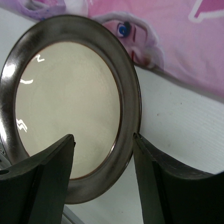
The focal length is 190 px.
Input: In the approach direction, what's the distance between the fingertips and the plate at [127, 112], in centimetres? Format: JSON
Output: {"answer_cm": 3.8}
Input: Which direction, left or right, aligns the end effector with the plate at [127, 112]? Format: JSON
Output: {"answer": "right"}
